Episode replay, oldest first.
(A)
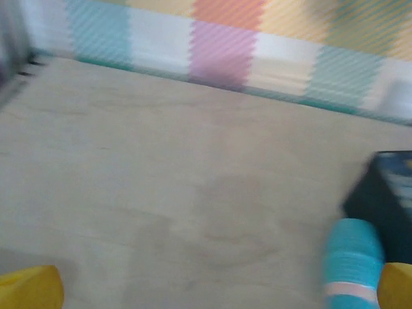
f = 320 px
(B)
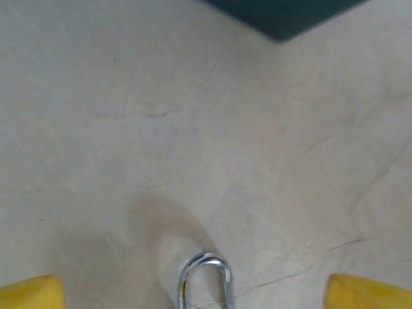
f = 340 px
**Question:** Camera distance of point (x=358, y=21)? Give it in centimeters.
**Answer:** ~18.4 centimeters.

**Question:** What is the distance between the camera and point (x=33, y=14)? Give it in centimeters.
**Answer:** ~11.3 centimeters.

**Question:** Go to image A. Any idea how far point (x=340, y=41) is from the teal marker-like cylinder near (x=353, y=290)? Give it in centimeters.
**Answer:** ~31.5 centimeters.

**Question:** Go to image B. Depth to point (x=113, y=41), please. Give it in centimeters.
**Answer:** ~12.5 centimeters.

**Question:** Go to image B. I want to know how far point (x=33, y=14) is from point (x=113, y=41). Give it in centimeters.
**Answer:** ~2.8 centimeters.

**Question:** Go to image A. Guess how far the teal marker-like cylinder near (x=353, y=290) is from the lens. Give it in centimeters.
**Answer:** ~22.2 centimeters.

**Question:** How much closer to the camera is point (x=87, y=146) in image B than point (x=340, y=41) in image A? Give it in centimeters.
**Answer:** 28.5 centimeters.

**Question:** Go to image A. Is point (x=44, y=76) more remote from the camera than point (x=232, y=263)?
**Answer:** Yep.

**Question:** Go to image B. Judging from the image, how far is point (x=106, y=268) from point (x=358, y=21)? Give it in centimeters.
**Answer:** ~17.3 centimeters.

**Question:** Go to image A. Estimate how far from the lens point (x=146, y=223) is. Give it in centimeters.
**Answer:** ~28.7 centimeters.

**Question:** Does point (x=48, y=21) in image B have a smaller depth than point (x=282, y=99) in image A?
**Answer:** Yep.

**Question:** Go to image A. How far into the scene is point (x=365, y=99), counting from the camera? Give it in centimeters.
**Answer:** ~45.4 centimeters.

